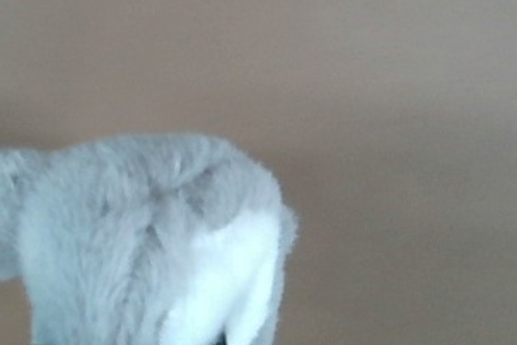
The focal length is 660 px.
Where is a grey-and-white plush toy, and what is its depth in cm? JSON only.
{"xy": [145, 243], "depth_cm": 14.2}
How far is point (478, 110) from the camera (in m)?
0.356
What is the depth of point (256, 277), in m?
0.160
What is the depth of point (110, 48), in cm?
33.6
